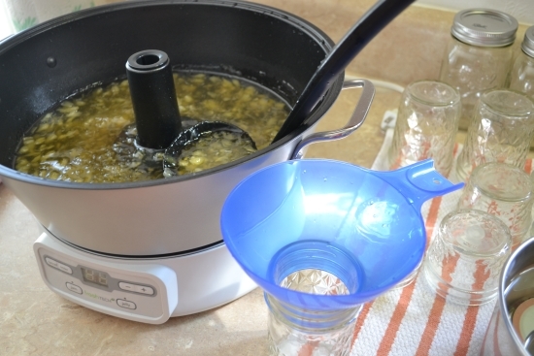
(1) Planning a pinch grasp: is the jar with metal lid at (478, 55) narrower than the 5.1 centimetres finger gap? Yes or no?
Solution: no
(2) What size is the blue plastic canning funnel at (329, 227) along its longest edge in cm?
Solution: 17.7
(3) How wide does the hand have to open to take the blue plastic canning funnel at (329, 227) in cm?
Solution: 10.9
